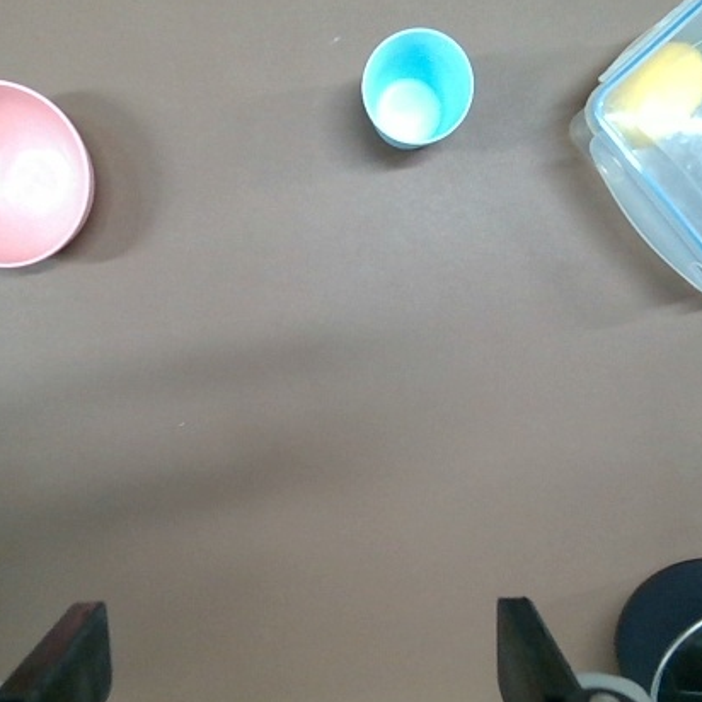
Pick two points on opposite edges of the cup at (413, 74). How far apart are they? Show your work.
True span: about 8.8 cm
Opposite edges: (400, 33), (435, 140)
Span in the image = sqrt((435 - 400)^2 + (140 - 33)^2) = 113 px
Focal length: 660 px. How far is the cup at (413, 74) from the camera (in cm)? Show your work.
Depth = focal length * true span / span in the image = 660 * 8.8 / 113 = 51.4 cm
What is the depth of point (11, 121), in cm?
50.6
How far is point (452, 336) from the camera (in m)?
0.555
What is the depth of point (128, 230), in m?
0.543
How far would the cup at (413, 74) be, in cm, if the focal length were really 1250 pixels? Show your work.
Depth = focal length * true span / span in the image = 1250 * 8.8 / 113 = 97.3 cm
